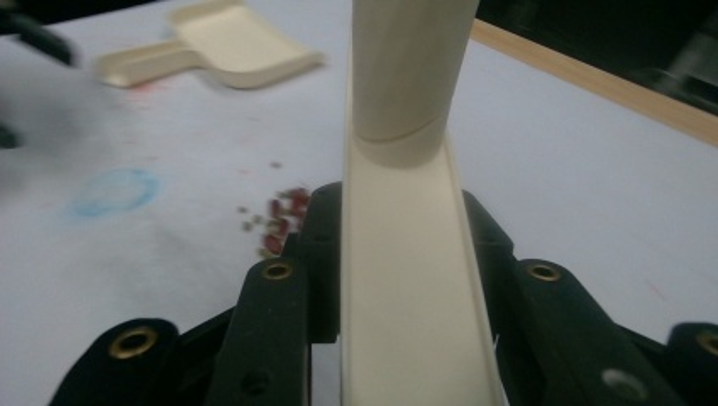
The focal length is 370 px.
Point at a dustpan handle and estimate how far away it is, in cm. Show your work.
Position in the image: (131, 66)
Opposite edges: (99, 76), (191, 51)
Apparent size = sqrt((191 - 99)^2 + (76 - 51)^2) = 95 px
True size: about 8.2 cm
Distance = focal length * true size / apparent size = 370 * 8.2 / 95 = 31.9 cm
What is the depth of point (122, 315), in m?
0.193
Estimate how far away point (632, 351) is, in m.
0.053
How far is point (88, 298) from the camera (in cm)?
19.9
